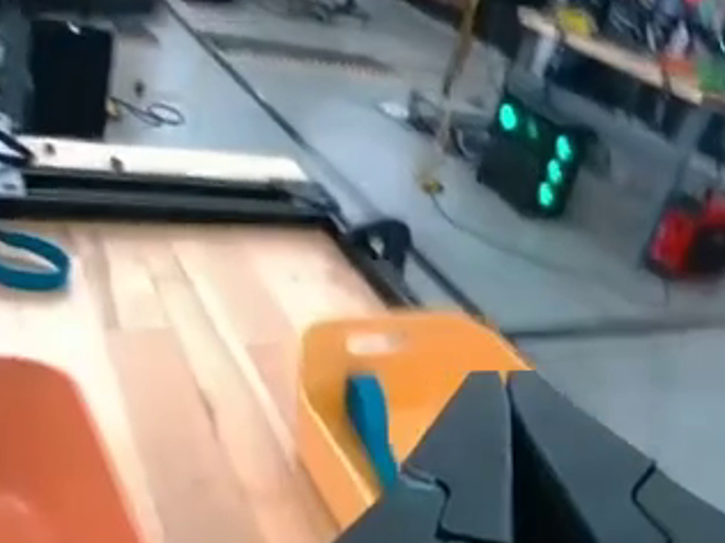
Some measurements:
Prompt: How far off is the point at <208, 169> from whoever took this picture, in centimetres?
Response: 81 centimetres

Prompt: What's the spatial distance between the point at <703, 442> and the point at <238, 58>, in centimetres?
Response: 361 centimetres

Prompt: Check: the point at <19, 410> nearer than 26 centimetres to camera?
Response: No

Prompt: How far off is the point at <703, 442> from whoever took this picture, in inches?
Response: 86 inches

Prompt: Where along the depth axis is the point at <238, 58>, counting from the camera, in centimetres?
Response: 472 centimetres

